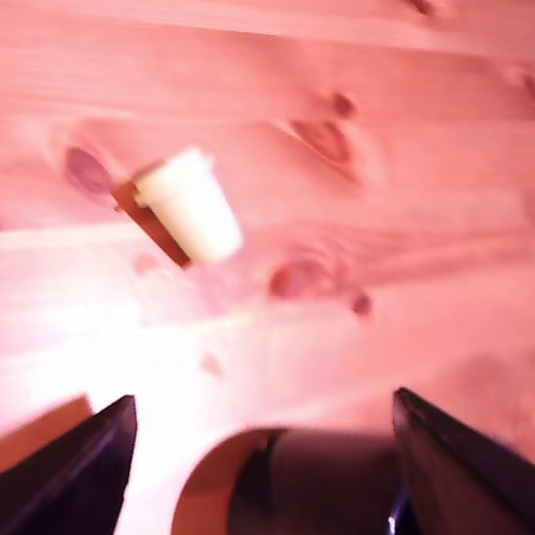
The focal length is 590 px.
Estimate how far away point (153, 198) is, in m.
0.23
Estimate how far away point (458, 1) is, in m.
0.39
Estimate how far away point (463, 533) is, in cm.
9.8
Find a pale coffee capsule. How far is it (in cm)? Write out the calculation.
Location: (189, 203)
Edges: (165, 163), (215, 261)
Span in pixels = sqrt((215 - 165)^2 + (261 - 163)^2) = 110 px
Physical span: about 4.5 cm
Distance = focal length * physical span / span in pixels = 590 * 4.5 / 110 = 24.1 cm
